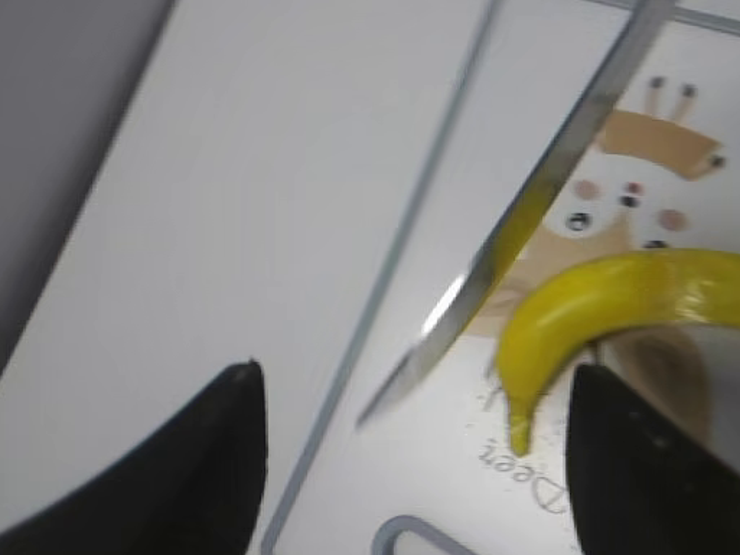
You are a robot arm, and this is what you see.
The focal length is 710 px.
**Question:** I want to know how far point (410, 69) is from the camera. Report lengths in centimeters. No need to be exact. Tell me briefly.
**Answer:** 41 cm or so.

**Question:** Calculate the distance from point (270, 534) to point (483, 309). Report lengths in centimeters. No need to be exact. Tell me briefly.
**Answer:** Somewhere around 17 cm.

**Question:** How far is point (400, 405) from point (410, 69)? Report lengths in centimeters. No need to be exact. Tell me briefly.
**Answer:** Roughly 19 cm in a straight line.

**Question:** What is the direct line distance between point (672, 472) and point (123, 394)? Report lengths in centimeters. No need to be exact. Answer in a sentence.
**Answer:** My estimate is 43 cm.

